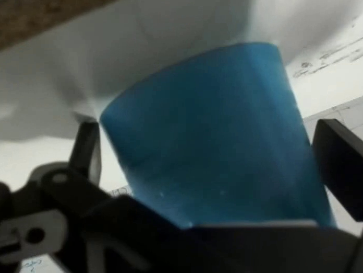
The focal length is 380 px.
The surface at (263, 248) is how far from the camera? Round it. Tell me briefly.
Answer:
Roughly 9 centimetres from the viewpoint.
Work out how far the surface at (54, 182) is from the surface at (263, 248). Round it. Tell me briefly.
Answer:
About 6 centimetres, straight-line.
Checking: how far is the surface at (54, 182) from my camera right now? Round it. Tell me briefly.
Answer:
11 centimetres from the camera.
At what distance from the camera does the surface at (327, 262) appear? Round it. Tell me briefly.
Answer:
Depth: 9 centimetres.
Distance of the surface at (281, 258) relative to the surface at (327, 262)? Round it. Tell me briefly.
Answer:
Somewhere around 1 centimetre.
what depth is the surface at (281, 258) at
Round it. Tell me briefly.
Answer:
Roughly 9 centimetres.
